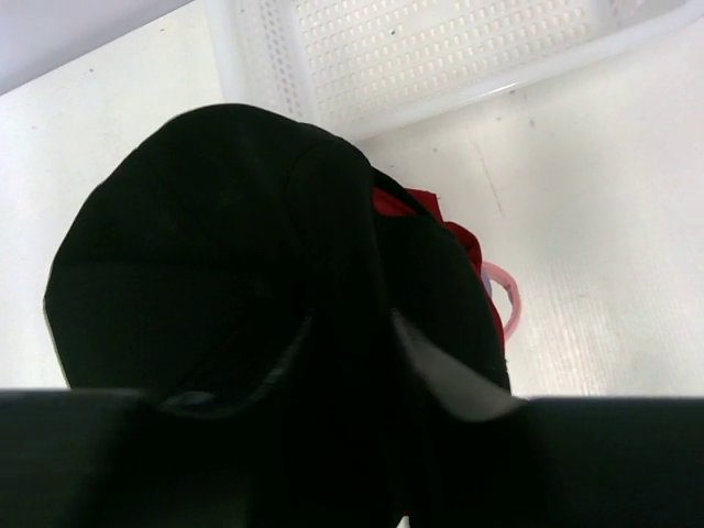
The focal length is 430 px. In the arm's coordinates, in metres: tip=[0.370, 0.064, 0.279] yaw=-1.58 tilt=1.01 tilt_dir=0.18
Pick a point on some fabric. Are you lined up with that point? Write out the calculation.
Fabric: at (350, 330)
Going straight down, the gripper lands at: (348, 310)
Offset right in the image ≈ 0.004 m
Offset up in the image ≈ -0.006 m
Image right, in the arm's axes = (cos(yaw), sin(yaw)) = (cos(-1.58), sin(-1.58)) = (-0.009, -1.000)
Image up, in the arm's axes = (-sin(yaw), cos(yaw)) = (1.000, -0.009)
Move = offset right × image right + offset up × image up = 0.004 × (-0.009, -1.000) + (-0.006) × (1.000, -0.009) = (-0.006, -0.004) m
Goal = tip + move = (0.370, 0.064) + (-0.006, -0.004) = (0.364, 0.060) m
Length of the move = √((-0.006)² + (-0.004)²) = 0.007 m
Lined up (within 0.02 m)? 0.007 < 0.02, so yes
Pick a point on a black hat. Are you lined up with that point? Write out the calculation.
Black hat: at (209, 242)
Going straight down, the gripper lands at: (348, 310)
Offset right in the image ≈ -0.047 m
Offset up in the image ≈ 0.025 m
Image right, in the arm's axes = (cos(yaw), sin(yaw)) = (cos(-1.58), sin(-1.58)) = (-0.009, -1.000)
Image up, in the arm's axes = (-sin(yaw), cos(yaw)) = (1.000, -0.009)
Move = offset right × image right + offset up × image up = -0.047 × (-0.009, -1.000) + 0.025 × (1.000, -0.009) = (0.025, 0.047) m
Goal = tip + move = (0.370, 0.064) + (0.025, 0.047) = (0.395, 0.111) m
Length of the move = √(0.025² + 0.047²) = 0.053 m
Lined up (within 0.02 m)? 0.053 ≥ 0.02, so no
